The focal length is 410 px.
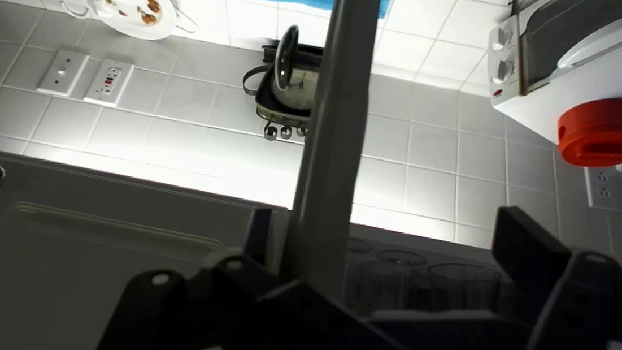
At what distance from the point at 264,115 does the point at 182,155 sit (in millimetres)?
192

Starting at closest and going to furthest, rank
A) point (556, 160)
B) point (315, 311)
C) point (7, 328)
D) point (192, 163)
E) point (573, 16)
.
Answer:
point (315, 311) → point (7, 328) → point (573, 16) → point (192, 163) → point (556, 160)

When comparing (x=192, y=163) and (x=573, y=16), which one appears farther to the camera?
(x=192, y=163)

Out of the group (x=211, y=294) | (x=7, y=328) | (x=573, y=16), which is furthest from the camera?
(x=573, y=16)

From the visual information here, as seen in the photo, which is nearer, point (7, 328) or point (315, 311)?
point (315, 311)

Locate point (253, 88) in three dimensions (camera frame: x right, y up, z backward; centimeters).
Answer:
(-13.0, 19.5, -93.2)

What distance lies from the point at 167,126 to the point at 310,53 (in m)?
0.353

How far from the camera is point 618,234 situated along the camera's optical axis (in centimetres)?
95.2

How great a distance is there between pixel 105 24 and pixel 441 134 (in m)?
0.841

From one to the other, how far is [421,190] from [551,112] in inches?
11.76

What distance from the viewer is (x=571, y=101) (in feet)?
2.226

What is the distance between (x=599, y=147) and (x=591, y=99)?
0.256 ft

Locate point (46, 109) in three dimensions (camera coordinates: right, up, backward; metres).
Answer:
(-0.571, 0.140, -0.888)

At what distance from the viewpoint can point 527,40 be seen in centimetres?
71.5

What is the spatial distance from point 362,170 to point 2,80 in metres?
0.820

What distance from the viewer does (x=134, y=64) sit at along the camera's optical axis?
3.112 ft

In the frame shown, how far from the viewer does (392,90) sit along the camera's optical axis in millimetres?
992

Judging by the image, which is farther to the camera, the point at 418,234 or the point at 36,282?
the point at 418,234

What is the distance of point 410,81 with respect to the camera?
1.008m

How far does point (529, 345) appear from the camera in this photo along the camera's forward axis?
78mm

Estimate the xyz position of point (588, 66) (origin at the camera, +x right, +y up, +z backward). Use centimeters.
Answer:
(40.0, 15.7, -60.2)

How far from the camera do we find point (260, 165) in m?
0.883

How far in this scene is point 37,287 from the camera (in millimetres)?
452
